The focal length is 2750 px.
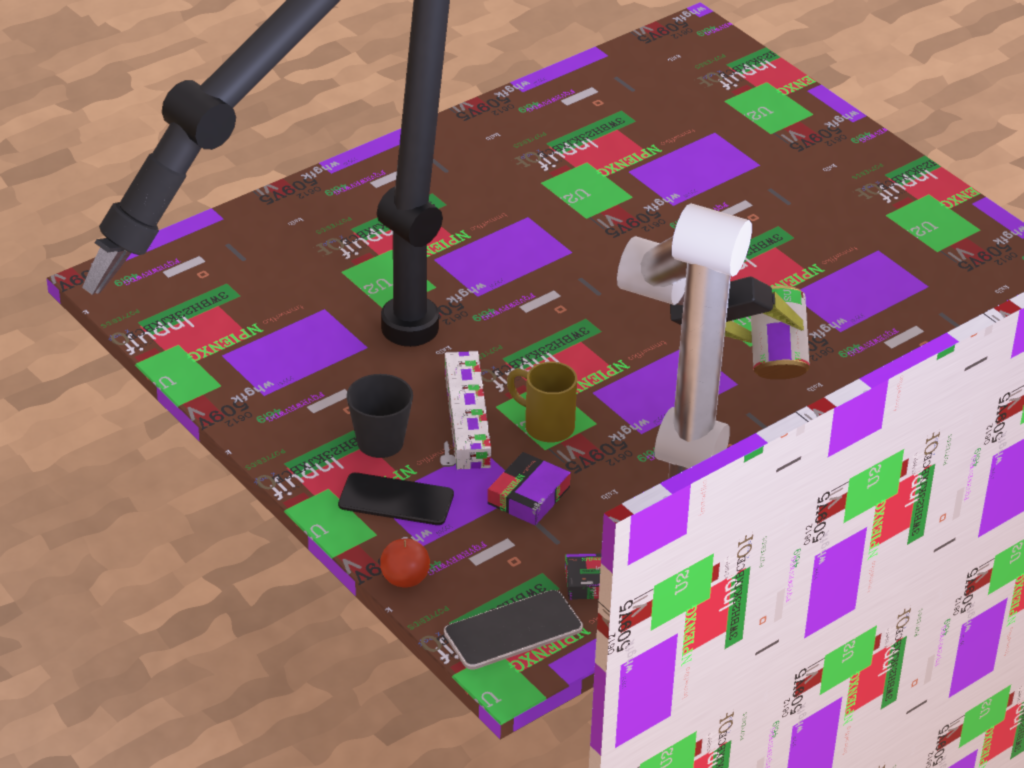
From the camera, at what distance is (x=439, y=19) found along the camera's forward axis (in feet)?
11.525

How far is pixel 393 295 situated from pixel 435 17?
1.483ft

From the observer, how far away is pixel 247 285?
3.910m

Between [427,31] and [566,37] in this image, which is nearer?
[427,31]

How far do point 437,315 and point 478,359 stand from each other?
11.3cm

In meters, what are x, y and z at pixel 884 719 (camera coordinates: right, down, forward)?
(0.471, 0.424, 3.473)

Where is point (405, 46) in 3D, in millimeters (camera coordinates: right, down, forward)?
(-225, -714, 5818)

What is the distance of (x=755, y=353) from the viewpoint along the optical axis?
143.64 inches

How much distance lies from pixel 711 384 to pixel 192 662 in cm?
142.8

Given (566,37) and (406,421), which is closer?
(406,421)

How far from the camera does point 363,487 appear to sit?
3.583 metres

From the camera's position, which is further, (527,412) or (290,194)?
(290,194)

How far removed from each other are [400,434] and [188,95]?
59.0cm

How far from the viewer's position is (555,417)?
3.642 metres

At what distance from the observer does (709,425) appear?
11.075 feet

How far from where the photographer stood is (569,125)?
4.224 m

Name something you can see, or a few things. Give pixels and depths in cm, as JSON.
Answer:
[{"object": "cup", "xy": [380, 413], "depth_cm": 367.0}, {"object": "mug", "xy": [547, 400], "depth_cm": 362.3}]

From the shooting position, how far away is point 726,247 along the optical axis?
3180mm
